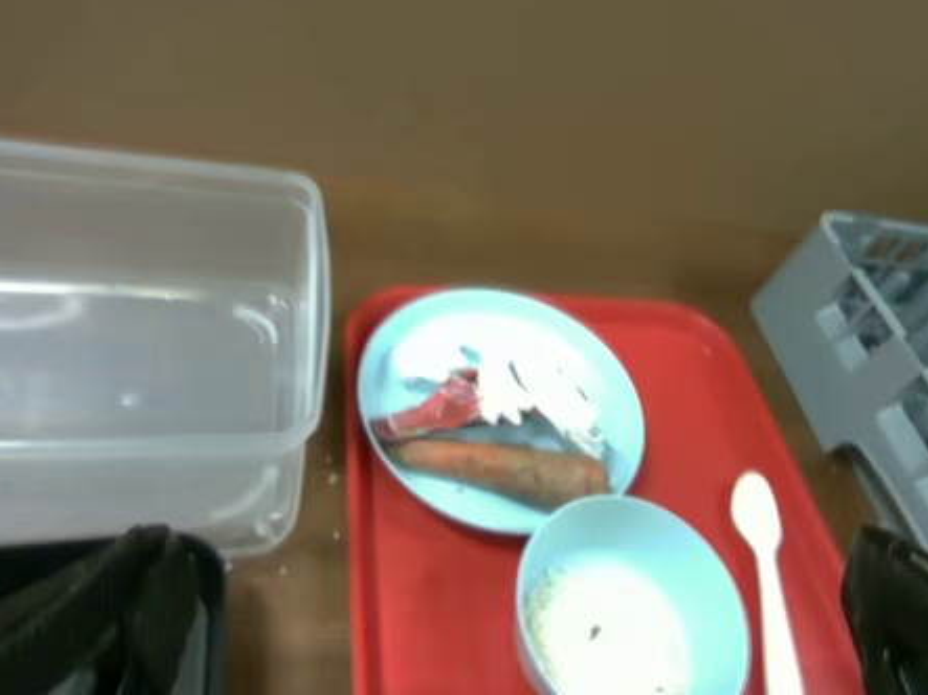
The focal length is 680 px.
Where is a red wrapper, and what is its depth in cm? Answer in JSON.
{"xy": [449, 411], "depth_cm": 40.7}
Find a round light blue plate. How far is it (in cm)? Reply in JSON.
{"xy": [478, 507], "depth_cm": 38.8}
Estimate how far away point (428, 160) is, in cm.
57.1
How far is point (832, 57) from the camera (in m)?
0.556
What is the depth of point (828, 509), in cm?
46.8
